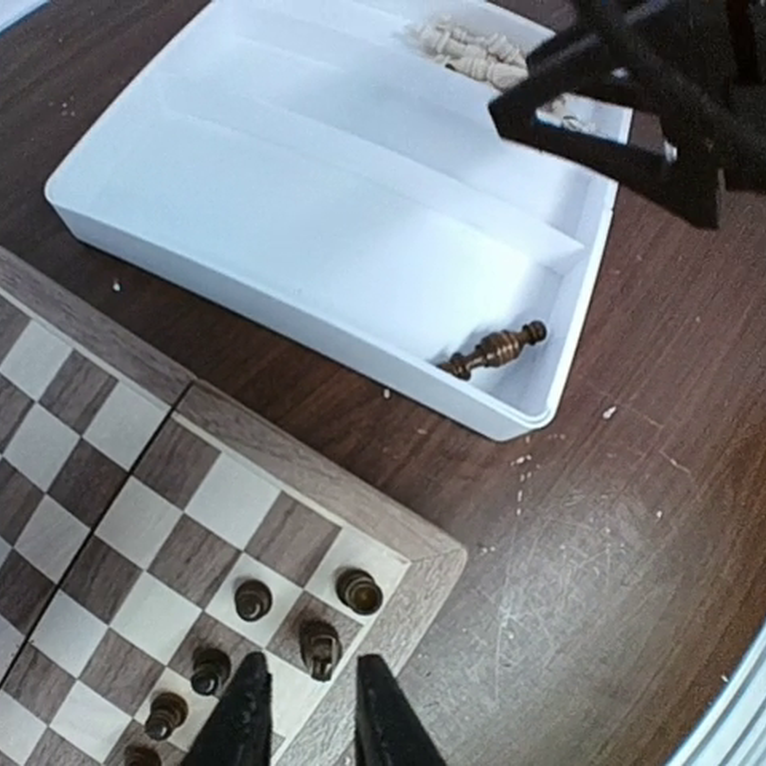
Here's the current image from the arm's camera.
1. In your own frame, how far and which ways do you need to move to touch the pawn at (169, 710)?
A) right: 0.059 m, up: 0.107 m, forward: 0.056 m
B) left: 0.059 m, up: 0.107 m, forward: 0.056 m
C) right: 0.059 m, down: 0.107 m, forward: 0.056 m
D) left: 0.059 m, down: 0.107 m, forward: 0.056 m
D) left: 0.059 m, down: 0.107 m, forward: 0.056 m
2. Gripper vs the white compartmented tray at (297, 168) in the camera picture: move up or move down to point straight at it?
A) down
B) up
B) up
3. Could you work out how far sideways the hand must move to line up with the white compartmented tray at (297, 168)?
left: 0.010 m
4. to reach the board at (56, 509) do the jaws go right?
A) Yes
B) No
B) No
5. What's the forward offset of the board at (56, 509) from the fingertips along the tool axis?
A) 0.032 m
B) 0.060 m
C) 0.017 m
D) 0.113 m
D) 0.113 m
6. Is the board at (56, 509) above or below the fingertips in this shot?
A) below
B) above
B) above
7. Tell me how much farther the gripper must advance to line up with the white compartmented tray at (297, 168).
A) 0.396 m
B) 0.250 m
B) 0.250 m
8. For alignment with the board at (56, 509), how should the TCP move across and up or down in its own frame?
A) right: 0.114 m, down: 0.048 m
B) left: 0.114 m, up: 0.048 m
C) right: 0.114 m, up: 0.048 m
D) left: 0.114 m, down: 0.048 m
D) left: 0.114 m, down: 0.048 m
